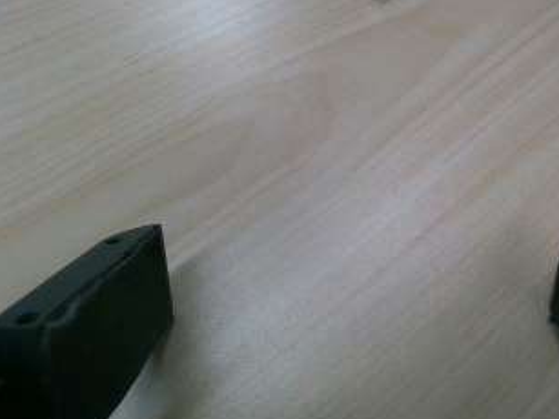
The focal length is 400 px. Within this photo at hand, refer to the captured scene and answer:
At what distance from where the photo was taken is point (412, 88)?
0.126 metres

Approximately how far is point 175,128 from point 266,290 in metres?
0.060

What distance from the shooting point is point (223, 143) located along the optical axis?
0.400ft

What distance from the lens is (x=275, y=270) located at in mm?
102

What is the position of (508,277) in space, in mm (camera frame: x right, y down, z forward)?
(59, 17, 95)

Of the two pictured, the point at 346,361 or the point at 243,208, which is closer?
the point at 346,361

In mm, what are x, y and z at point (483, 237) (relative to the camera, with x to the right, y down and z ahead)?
(55, 8, 101)

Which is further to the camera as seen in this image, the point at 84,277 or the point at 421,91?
the point at 421,91

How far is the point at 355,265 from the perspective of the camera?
0.101 m

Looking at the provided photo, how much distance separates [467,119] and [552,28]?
0.189ft

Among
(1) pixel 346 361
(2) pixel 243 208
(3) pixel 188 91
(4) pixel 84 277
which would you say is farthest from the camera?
(3) pixel 188 91

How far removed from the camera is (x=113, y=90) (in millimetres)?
135

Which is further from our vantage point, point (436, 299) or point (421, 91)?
point (421, 91)

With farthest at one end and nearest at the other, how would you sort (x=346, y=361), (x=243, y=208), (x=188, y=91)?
(x=188, y=91)
(x=243, y=208)
(x=346, y=361)

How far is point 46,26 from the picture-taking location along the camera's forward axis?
153mm

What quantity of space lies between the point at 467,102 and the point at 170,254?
101 mm

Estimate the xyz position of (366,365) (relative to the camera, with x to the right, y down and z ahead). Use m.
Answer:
(0.020, 0.036, 0.089)

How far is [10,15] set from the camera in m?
0.157

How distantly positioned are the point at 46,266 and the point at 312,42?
10.8 cm

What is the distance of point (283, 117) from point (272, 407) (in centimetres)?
8.2

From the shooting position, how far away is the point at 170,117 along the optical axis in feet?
0.420

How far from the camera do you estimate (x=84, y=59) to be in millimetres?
143

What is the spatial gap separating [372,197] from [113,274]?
0.068 metres
